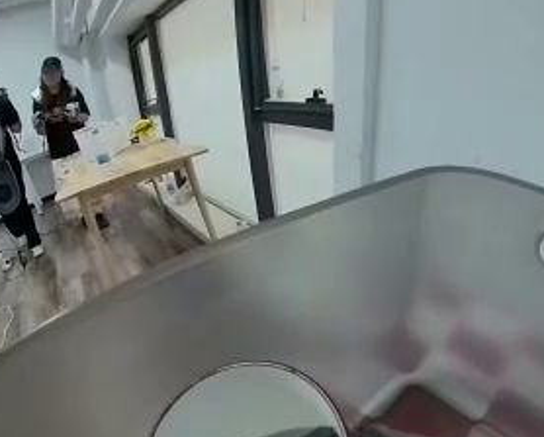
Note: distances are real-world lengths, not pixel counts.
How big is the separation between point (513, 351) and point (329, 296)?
0.179 meters

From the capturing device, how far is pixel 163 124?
2651 millimetres

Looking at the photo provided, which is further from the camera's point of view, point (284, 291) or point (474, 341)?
point (474, 341)

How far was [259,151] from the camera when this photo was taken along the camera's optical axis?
5.288ft

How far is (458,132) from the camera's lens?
0.543 meters

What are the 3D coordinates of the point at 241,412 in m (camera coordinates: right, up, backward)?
(-0.017, -0.083, -0.112)

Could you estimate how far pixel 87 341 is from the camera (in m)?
0.100

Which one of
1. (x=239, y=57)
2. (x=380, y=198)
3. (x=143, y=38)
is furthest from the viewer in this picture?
(x=143, y=38)

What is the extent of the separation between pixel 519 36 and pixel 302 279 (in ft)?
1.978

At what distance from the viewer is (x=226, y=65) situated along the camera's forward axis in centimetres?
167.2

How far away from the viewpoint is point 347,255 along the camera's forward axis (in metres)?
0.167

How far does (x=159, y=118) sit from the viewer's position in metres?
2.830

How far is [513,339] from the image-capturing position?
0.574 feet

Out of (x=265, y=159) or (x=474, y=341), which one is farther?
(x=265, y=159)

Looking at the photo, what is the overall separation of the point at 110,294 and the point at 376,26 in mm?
767

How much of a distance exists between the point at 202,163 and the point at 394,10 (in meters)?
1.963

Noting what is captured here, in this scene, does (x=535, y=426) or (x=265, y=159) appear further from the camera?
(x=265, y=159)

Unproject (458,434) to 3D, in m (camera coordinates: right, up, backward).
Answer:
(0.176, -0.209, -0.198)

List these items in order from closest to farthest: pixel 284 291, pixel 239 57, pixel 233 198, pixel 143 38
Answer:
pixel 284 291 < pixel 239 57 < pixel 233 198 < pixel 143 38

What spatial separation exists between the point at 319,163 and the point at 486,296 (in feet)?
3.897

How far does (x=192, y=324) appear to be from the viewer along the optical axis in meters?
0.123

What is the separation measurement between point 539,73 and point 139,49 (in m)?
3.301

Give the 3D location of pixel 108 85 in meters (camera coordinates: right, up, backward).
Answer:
(-1.760, 1.438, -3.068)
